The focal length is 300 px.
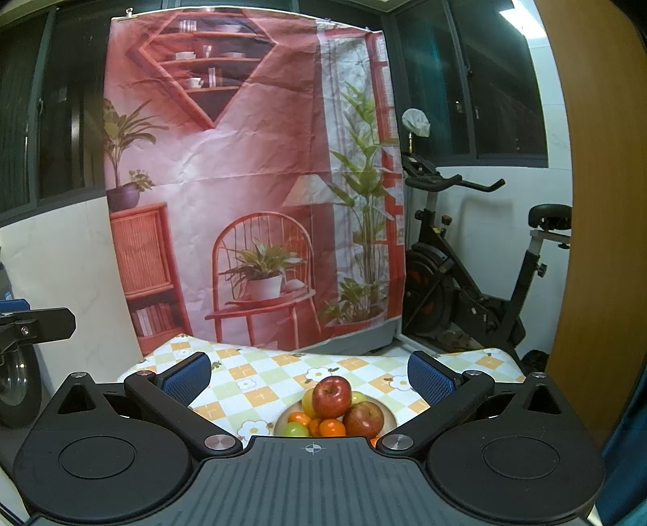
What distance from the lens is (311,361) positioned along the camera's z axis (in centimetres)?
68.5

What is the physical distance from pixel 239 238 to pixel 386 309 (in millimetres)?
806

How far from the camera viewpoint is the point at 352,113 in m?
1.146

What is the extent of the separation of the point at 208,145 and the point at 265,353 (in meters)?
0.723

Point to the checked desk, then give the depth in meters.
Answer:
(251, 380), 0.622 meters

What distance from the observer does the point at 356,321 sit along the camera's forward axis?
140.5cm

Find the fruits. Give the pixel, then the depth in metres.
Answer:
[333,408], 0.406 metres

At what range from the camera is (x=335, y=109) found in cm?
110.8

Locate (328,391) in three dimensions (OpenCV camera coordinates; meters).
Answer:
(0.026, 0.157, 0.422)

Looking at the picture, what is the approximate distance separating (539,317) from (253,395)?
1351 millimetres

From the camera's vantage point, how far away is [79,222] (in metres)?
1.008

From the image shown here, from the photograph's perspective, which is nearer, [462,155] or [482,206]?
[482,206]

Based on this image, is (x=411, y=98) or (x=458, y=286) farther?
(x=411, y=98)

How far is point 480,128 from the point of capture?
131.6 centimetres

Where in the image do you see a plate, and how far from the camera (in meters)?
[389,417], 0.444 meters

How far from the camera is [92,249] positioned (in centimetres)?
106.3

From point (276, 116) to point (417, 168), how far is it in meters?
0.766

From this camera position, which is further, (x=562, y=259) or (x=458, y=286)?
(x=458, y=286)

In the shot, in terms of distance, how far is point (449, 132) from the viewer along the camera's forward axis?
5.020 ft

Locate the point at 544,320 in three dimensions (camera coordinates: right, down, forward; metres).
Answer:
(1.121, 0.176, 1.119)
